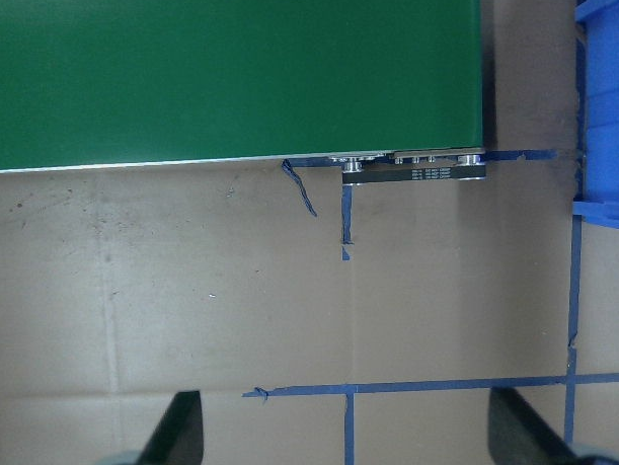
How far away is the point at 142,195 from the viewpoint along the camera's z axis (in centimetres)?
47.3

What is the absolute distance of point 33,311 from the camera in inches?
19.04

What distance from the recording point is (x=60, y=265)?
0.479 m

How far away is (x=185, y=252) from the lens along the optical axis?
0.481 metres

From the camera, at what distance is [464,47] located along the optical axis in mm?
398

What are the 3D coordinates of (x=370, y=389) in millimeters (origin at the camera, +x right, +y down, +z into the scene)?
(64, 166, 500)

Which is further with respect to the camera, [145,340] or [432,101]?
[145,340]

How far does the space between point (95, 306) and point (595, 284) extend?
520 mm

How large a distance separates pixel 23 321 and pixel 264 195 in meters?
0.282

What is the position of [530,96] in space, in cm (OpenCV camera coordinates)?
(22.1, -13.6, 47.1)

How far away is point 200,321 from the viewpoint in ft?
1.604

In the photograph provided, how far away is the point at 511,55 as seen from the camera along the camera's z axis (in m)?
0.466

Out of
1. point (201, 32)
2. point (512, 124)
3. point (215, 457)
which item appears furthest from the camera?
point (215, 457)

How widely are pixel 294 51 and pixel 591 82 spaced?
0.295 m

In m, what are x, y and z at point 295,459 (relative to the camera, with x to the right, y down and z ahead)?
(-0.015, 0.244, 0.507)

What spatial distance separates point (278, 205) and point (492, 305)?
0.247 metres

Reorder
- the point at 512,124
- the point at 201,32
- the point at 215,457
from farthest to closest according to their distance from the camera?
the point at 215,457, the point at 512,124, the point at 201,32

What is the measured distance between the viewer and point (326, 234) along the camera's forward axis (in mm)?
482

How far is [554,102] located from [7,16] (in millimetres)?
507

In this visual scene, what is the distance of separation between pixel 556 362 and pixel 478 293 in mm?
115

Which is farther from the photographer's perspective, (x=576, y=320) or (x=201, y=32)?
(x=576, y=320)

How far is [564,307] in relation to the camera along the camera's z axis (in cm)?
49.6

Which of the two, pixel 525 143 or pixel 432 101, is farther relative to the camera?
pixel 525 143
